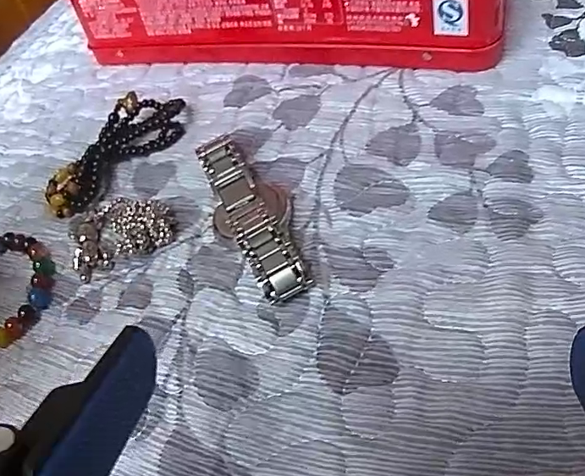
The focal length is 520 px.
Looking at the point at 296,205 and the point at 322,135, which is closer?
the point at 296,205

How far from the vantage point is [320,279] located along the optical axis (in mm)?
175

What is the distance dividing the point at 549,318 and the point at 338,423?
0.233 ft

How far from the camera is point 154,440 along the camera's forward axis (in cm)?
15.1

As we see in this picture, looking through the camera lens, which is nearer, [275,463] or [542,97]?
[275,463]

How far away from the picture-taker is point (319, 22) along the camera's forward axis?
0.228 m

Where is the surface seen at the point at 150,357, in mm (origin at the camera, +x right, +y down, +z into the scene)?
(-32, 27, 113)

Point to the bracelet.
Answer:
(38, 281)

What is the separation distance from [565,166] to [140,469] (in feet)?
0.604

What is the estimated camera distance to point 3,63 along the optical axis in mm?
356

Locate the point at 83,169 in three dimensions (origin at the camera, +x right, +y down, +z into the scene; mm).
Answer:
(-96, -29, 222)

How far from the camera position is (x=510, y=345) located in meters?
0.144

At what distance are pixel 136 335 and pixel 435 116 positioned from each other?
15.6cm

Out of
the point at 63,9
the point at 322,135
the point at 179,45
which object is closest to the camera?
the point at 322,135

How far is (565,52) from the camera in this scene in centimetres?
21.8

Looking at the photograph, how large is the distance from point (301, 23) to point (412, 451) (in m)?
0.190

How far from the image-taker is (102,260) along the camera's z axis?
201 mm

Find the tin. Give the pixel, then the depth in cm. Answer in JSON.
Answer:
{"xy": [279, 10], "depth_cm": 23.0}

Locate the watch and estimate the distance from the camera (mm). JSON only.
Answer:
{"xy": [254, 213], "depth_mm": 187}

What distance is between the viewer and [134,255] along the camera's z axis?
0.656 feet
